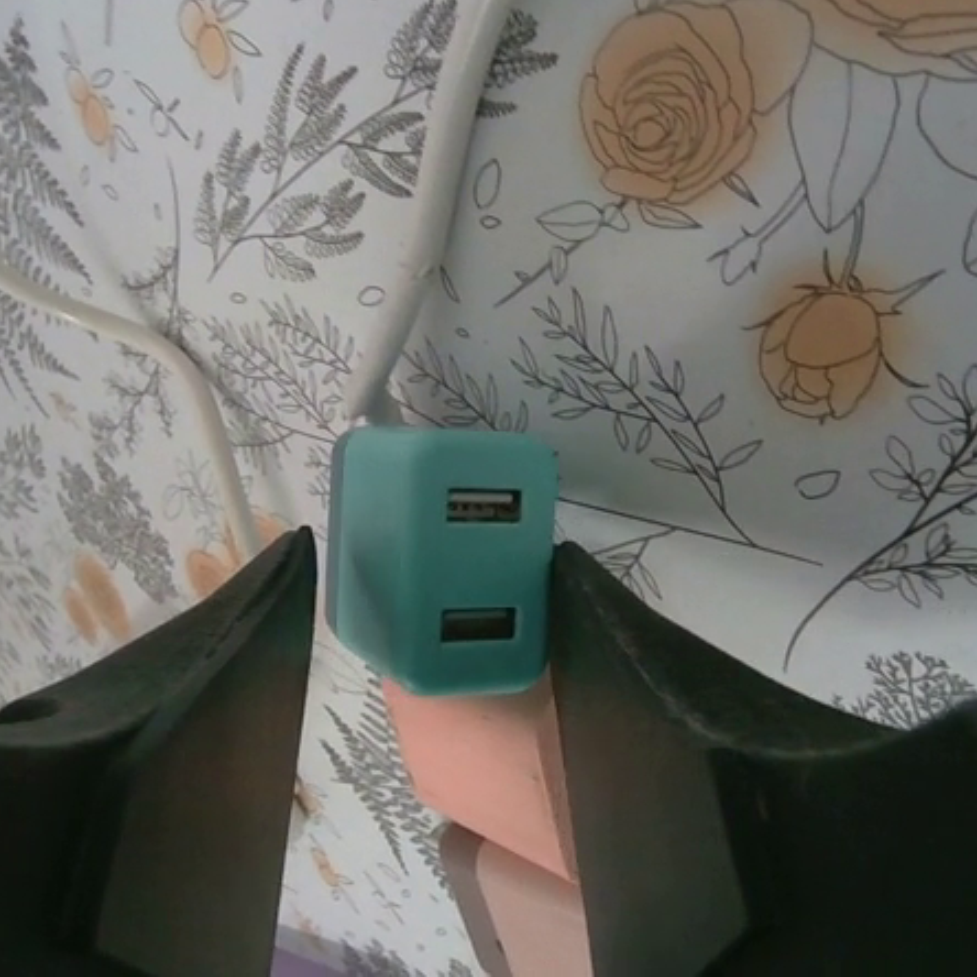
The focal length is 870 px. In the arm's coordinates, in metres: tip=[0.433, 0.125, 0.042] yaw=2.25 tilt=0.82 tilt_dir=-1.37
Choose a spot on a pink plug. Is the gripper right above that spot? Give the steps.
Pink plug: at (480, 780)
Where the gripper would land: (430, 556)
Error right in the picture ≈ 0.014 m
Error up in the picture ≈ -0.047 m
Picture right, in the arm's axes = (cos(yaw), sin(yaw)) = (cos(2.25), sin(2.25)) = (-0.628, 0.778)
Picture up, in the arm's axes = (-sin(yaw), cos(yaw)) = (-0.778, -0.628)
Move = error right · picture right + error up · picture up = 0.014 · (-0.628, 0.778) + (-0.047) · (-0.778, -0.628) = (0.028, 0.040) m
New position = tip + move = (0.433, 0.125) + (0.028, 0.040) = (0.461, 0.165) m
Distance to move = √(0.028² + 0.040²) = 0.049 m
Lined up (within 0.02 m)? 0.049 ≥ 0.02, so no
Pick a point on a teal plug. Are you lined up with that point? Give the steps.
Teal plug: at (441, 560)
Where the gripper would land: (430, 556)
Error right in the picture ≈ 0.014 m
Error up in the picture ≈ 0.013 m
Picture right, in the arm's axes = (cos(yaw), sin(yaw)) = (cos(2.25), sin(2.25)) = (-0.628, 0.778)
Picture up, in the arm's axes = (-sin(yaw), cos(yaw)) = (-0.778, -0.628)
Move = error right · picture right + error up · picture up = 0.014 · (-0.628, 0.778) + 0.013 · (-0.778, -0.628) = (-0.019, 0.003) m
New position = tip + move = (0.433, 0.125) + (-0.019, 0.003) = (0.414, 0.128) m
Distance to move = √((-0.019)² + 0.003²) = 0.019 m
Lined up (within 0.02 m)? 0.019 < 0.02, so yes
